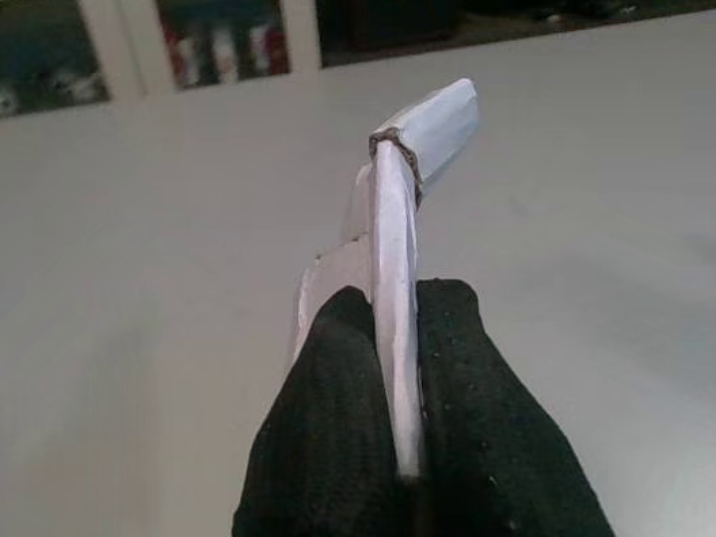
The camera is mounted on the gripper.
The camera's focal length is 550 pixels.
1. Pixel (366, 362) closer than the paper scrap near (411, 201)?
Yes
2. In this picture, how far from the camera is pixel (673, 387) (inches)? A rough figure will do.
10 in
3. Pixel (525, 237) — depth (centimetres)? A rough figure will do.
35 cm
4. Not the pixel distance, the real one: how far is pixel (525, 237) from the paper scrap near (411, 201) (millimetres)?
273 mm
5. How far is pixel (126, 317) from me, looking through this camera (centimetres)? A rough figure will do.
32 cm
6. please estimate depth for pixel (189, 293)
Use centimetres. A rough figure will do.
34 cm
